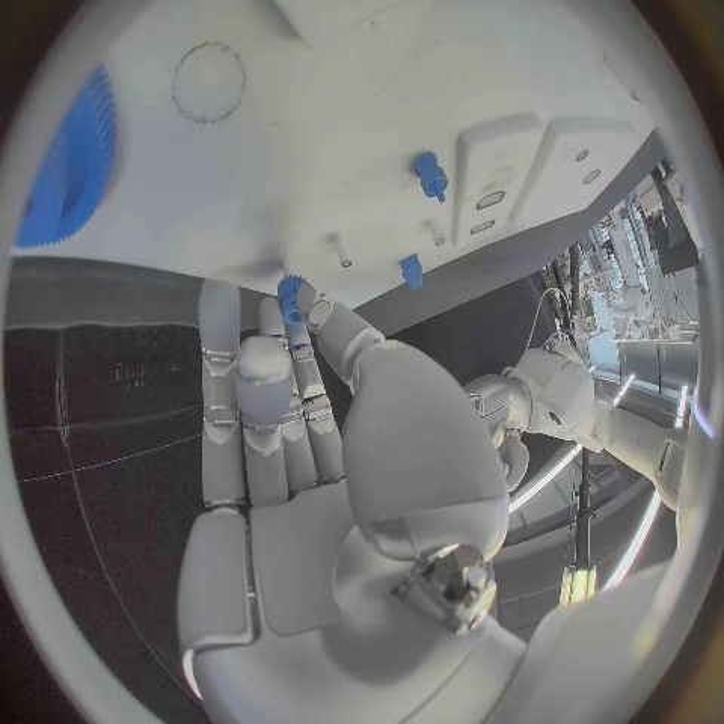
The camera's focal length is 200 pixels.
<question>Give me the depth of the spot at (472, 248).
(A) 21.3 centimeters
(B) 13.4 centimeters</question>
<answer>(A)</answer>
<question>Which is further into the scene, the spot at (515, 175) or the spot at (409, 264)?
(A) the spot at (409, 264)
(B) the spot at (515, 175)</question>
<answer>(A)</answer>
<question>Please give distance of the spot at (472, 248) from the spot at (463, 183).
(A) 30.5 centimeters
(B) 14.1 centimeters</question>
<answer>(B)</answer>
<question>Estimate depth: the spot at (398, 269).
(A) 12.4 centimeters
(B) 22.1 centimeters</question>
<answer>(B)</answer>
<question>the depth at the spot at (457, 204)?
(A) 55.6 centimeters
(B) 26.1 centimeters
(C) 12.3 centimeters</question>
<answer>(C)</answer>
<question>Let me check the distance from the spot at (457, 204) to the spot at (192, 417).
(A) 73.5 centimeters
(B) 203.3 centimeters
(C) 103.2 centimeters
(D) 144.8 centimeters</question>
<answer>(A)</answer>
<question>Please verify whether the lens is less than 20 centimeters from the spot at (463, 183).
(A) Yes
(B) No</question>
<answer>(A)</answer>
